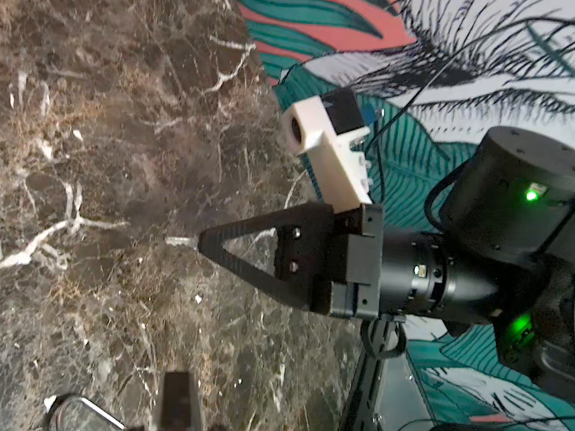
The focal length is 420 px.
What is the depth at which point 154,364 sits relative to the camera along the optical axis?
0.928 ft

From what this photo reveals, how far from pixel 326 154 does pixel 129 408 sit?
8.15 inches

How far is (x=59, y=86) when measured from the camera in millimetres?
263

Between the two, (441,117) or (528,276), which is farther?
(441,117)

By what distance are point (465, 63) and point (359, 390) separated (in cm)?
40.5

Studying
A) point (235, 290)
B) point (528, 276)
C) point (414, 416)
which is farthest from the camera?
point (414, 416)

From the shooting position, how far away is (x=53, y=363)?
0.214 metres

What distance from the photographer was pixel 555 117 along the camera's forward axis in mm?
596

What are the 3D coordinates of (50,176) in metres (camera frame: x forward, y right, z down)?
(0.241, -0.152, -0.024)

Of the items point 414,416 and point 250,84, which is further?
point 414,416

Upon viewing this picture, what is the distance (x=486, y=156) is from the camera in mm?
283

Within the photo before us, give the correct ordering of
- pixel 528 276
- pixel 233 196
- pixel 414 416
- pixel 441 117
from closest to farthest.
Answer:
pixel 528 276 < pixel 233 196 < pixel 441 117 < pixel 414 416

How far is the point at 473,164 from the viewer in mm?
293

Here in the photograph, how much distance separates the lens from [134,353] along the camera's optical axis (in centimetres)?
26.9

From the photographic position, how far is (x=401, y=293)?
0.982 ft

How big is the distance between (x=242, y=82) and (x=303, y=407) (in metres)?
0.349

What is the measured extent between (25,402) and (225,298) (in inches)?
7.76

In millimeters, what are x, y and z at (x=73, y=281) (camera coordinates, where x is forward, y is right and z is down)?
(238, -134, 39)

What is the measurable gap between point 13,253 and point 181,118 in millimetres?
213

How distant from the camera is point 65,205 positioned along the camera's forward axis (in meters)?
0.246

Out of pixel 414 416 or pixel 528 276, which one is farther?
pixel 414 416

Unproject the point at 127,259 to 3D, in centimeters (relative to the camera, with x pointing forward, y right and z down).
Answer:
(28.2, -11.5, 2.9)

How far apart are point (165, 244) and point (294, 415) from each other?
0.220 m
